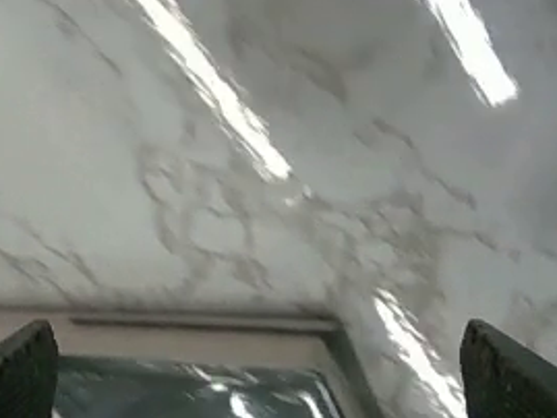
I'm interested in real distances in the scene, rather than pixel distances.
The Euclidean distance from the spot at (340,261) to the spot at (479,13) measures 2.8 in.
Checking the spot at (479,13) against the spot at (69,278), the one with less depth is the spot at (479,13).
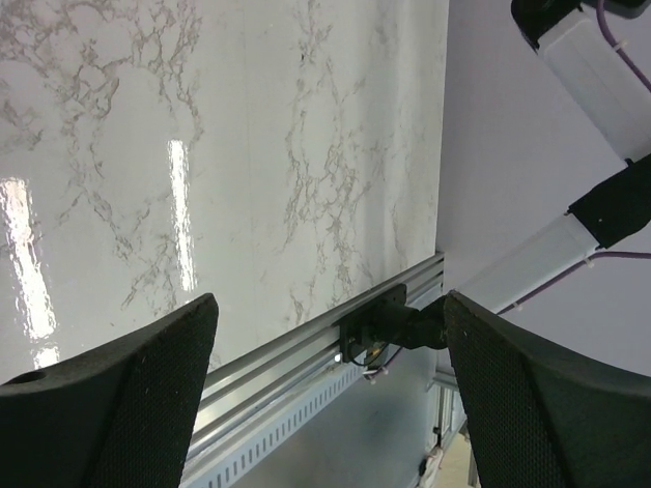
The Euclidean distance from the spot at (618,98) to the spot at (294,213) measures 14.5 in.
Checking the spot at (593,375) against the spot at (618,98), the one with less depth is the spot at (593,375).
